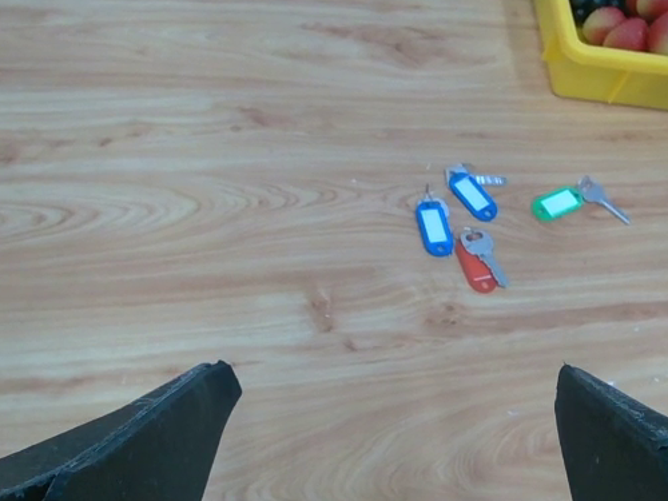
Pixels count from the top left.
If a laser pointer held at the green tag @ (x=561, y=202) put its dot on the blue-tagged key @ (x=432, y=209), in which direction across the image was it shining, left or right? left
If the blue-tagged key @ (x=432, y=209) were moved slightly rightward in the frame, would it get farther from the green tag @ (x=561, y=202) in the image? no
